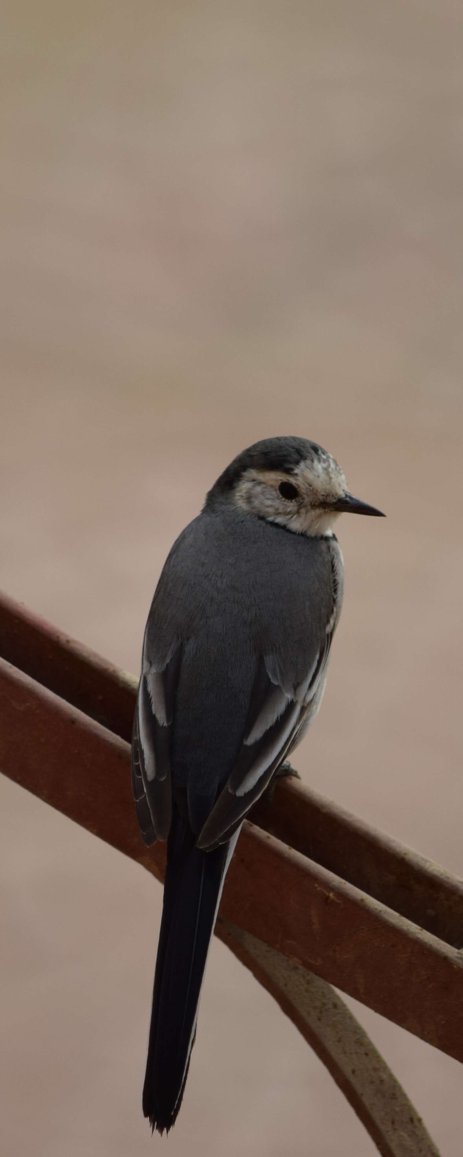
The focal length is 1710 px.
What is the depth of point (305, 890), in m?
0.351
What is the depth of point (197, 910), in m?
0.363
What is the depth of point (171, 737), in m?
0.403
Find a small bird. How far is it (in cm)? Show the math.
Position in the image: (231, 698)
Opposite edges: (150, 1120), (288, 438)
Apparent size = sqrt((288 - 150)^2 + (1120 - 438)^2) = 696 px
Actual size: about 17.2 cm
Distance = focal length * actual size / apparent size = 1710 * 17.2 / 696 = 42.3 cm
